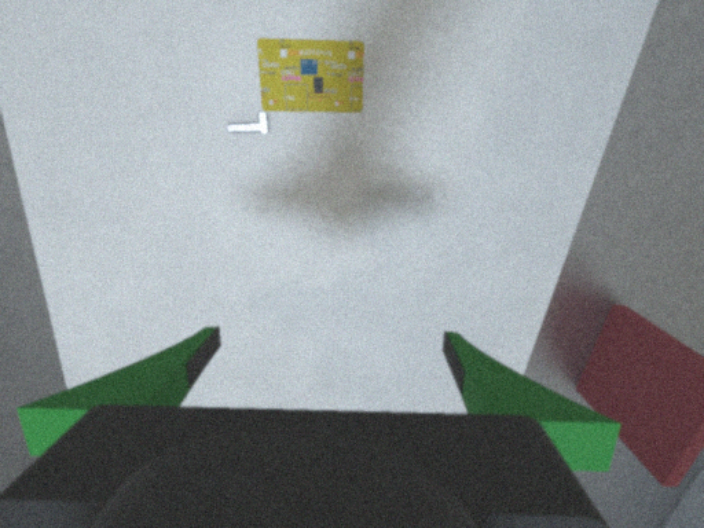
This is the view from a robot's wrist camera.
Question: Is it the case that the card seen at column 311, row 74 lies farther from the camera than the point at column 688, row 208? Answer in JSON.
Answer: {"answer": false}

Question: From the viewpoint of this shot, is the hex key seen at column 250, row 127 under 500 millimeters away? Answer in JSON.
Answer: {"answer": true}

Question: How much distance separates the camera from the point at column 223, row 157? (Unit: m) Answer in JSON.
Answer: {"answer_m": 0.331}

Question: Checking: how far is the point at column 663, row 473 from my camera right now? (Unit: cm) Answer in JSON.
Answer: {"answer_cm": 109.0}

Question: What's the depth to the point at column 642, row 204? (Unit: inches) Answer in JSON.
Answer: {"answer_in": 45.9}

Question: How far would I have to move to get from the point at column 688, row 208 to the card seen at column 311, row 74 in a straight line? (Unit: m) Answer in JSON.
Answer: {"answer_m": 1.407}

